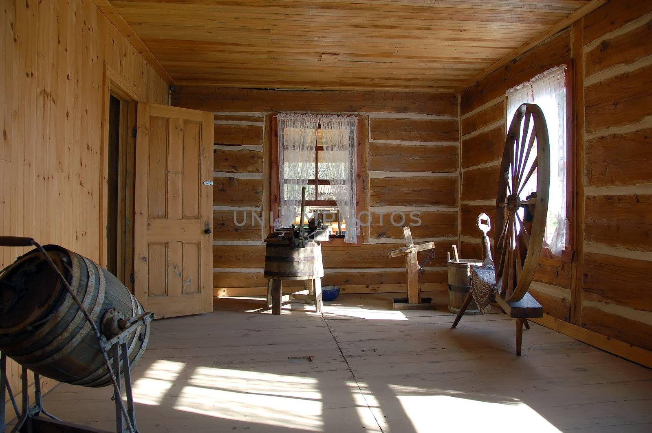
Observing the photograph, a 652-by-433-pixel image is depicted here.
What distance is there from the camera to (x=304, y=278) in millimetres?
4871

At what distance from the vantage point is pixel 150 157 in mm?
4758

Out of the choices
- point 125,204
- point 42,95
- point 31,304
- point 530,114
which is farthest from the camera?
point 125,204

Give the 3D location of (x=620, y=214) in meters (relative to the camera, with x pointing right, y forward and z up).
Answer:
(2.44, 3.60, 0.02)

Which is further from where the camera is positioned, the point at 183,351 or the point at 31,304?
the point at 183,351

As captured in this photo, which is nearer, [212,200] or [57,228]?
[57,228]

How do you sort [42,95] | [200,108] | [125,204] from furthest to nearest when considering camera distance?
[200,108]
[125,204]
[42,95]

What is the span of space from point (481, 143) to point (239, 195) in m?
3.41

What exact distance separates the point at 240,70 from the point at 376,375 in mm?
4150

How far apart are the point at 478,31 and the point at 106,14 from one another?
3.58 m

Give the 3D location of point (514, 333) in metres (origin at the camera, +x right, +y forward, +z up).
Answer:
(1.81, 4.19, -1.13)

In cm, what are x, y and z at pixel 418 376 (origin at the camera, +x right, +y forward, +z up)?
(66, 310, -114)

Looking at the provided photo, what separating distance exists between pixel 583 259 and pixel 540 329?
85 centimetres

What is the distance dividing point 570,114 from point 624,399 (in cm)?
259

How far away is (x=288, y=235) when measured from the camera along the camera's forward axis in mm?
4863

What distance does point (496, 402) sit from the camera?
8.75ft

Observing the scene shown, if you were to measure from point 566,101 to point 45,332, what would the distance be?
4.52 meters

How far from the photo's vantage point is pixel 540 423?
239cm

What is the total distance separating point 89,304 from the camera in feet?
5.79

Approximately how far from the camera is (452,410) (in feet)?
8.42

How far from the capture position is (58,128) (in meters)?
3.05

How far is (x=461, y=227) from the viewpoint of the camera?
21.2ft

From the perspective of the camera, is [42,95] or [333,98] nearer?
[42,95]
